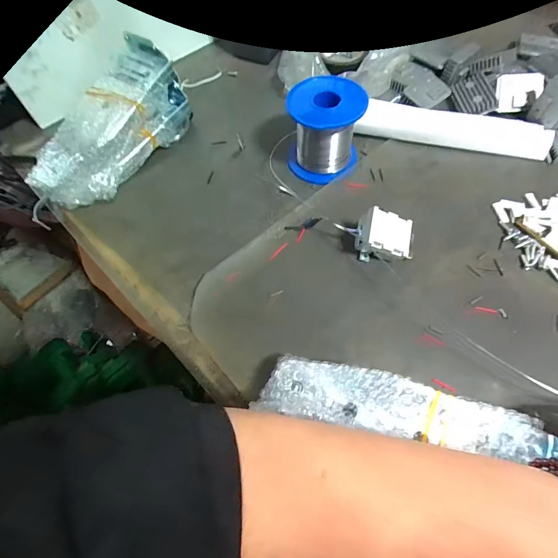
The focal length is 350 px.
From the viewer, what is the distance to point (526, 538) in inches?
4.59

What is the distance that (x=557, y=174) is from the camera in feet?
1.044

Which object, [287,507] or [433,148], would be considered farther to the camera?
[433,148]

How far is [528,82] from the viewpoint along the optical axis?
34.6 cm

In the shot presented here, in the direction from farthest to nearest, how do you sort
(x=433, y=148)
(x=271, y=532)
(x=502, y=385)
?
(x=433, y=148), (x=502, y=385), (x=271, y=532)

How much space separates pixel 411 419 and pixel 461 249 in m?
0.153

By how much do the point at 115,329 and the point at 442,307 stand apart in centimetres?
84.3

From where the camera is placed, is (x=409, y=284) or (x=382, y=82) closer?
(x=409, y=284)

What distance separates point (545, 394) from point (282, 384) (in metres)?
0.175

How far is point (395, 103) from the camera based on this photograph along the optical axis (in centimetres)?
35.7

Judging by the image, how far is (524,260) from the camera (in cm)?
27.8

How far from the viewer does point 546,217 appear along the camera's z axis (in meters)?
0.296

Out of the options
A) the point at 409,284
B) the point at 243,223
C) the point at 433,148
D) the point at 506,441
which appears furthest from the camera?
the point at 433,148

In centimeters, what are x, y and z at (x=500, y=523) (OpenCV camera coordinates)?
(7.6, 8.4, 12.0)

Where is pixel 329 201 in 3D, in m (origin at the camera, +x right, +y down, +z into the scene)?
(0.045, -0.069, 0.312)

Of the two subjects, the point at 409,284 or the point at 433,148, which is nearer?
the point at 409,284

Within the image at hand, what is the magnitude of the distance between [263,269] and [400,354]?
0.394ft

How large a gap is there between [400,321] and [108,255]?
0.248m

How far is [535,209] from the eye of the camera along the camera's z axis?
0.977ft

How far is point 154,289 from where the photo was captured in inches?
11.24

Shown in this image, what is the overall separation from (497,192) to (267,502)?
12.31 inches

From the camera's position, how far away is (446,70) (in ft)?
1.209

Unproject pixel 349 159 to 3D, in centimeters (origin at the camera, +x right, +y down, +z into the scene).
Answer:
(6.7, -11.5, 33.7)
